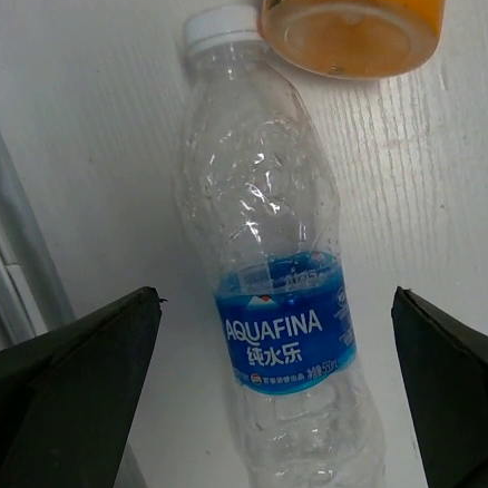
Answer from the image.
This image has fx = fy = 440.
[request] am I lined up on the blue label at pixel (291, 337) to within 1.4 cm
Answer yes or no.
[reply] no
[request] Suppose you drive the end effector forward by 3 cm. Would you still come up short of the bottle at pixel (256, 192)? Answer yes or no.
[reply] yes
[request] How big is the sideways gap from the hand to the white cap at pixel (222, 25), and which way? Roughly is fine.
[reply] 2 cm to the left
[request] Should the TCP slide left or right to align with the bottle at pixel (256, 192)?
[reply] left
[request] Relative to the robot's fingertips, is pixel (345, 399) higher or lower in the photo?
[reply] lower
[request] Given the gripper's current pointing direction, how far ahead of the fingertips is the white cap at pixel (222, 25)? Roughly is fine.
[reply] 10 cm
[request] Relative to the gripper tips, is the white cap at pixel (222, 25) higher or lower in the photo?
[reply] higher
